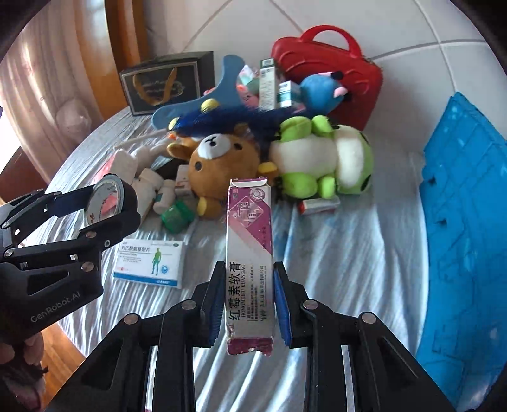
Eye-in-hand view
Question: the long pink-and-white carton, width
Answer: From the image, the width of the long pink-and-white carton is estimated at 2.7 cm.

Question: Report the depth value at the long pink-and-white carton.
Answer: Measured from the camera, the long pink-and-white carton is 11.8 cm away.

